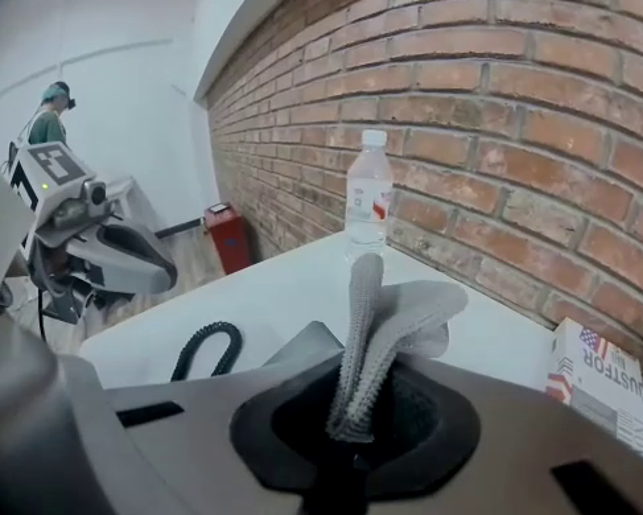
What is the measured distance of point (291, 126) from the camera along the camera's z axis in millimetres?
580

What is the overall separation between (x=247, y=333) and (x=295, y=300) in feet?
0.272

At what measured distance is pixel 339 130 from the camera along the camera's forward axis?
42.1 cm

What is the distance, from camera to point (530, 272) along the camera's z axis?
0.198 meters

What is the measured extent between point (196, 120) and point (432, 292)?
2.659m

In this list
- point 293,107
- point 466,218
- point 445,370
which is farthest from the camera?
point 293,107

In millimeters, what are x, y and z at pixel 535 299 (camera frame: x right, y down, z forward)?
(325, 70, 198)

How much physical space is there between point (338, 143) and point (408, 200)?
0.230 metres

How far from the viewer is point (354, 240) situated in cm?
30.8

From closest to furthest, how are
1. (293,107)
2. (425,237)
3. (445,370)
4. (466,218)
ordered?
(445,370) < (466,218) < (425,237) < (293,107)

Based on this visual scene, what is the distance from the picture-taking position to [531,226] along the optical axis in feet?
0.595

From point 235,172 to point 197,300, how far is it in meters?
1.246

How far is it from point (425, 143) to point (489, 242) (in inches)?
7.71

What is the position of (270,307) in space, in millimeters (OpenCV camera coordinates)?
(-77, 73, 294)

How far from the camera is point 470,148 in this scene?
218mm

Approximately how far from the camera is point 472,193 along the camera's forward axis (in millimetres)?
241

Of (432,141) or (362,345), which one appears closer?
(362,345)

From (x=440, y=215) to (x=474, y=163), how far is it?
0.106 metres

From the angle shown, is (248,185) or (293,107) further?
(248,185)

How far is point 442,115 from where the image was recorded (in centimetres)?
23.1

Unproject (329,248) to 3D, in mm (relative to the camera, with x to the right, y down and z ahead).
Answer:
(16, -18, 423)

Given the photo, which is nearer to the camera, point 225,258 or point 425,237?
point 425,237

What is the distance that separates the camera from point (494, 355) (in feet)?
0.604
